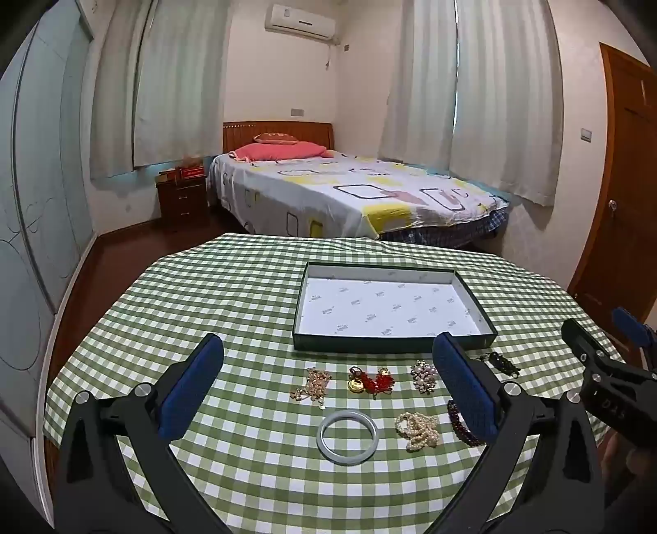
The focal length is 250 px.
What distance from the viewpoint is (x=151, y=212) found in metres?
2.013

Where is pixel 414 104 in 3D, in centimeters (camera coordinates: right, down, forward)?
(72.9, -136.4, 175.7)

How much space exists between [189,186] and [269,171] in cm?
97.1

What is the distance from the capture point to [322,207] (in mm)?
898

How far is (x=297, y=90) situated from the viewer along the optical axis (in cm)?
240.9

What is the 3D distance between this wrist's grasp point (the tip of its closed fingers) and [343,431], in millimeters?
193

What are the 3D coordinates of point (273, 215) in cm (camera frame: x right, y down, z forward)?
(-27.2, -24.3, 122.1)

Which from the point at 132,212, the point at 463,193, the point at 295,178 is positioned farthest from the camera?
the point at 132,212

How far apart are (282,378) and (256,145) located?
7.600ft

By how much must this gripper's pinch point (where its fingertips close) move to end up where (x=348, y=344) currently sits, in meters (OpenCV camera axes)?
(0.028, 0.076, 0.211)

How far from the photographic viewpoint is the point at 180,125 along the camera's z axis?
177.8cm

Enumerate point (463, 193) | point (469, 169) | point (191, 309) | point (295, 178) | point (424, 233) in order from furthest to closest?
point (469, 169), point (463, 193), point (295, 178), point (424, 233), point (191, 309)

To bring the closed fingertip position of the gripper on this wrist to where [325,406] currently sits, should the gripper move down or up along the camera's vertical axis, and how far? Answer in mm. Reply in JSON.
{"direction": "down", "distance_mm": 137}

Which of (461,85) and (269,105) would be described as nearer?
(461,85)

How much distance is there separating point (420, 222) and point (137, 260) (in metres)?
1.891

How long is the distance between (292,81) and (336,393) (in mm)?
3060

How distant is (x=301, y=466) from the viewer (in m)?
0.200

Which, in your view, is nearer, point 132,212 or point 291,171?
point 291,171

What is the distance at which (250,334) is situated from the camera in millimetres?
374

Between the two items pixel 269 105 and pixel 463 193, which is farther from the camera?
pixel 269 105

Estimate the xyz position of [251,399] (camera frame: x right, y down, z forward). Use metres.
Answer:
(-0.096, 0.167, 0.272)

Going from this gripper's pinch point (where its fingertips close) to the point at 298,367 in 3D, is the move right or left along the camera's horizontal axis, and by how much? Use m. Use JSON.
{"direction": "left", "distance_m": 0.041}

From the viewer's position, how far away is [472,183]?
1641mm

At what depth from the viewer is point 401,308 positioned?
0.448 meters

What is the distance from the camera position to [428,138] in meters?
1.805

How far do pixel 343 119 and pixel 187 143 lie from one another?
1791 mm

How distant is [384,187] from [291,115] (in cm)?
206.8
